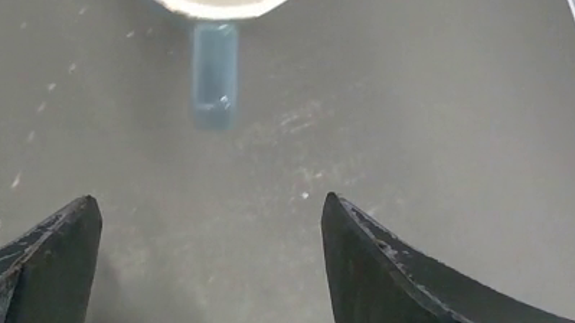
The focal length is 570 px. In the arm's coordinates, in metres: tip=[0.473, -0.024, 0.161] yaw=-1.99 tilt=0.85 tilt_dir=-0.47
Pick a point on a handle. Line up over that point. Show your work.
Handle: pixel (214, 100)
Spot straight below the gripper: (198, 166)
Error right in the image ~ 0.003 m
Error up in the image ~ 0.030 m
Image right, in the arm's axes = (cos(yaw), sin(yaw)) = (cos(-1.99), sin(-1.99)) = (-0.407, -0.913)
Image up, in the arm's axes = (-sin(yaw), cos(yaw)) = (0.913, -0.407)
Move = error right * image right + error up * image up = 0.003 * (-0.407, -0.913) + 0.030 * (0.913, -0.407) = (0.026, -0.015) m
New position = tip + move = (0.473, -0.024) + (0.026, -0.015) = (0.499, -0.039) m
Distance to move = sqrt(0.026**2 + (-0.015)**2) = 0.030 m
Lined up before moving (within 0.02 m)? 0.030 >= 0.02, so no
